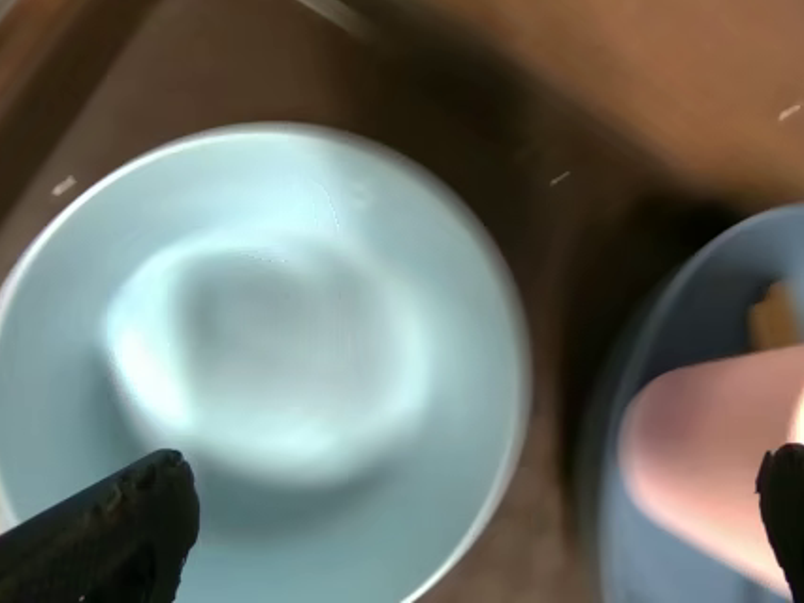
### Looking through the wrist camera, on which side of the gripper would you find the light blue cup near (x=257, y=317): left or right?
left

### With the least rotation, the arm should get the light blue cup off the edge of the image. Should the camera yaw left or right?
right

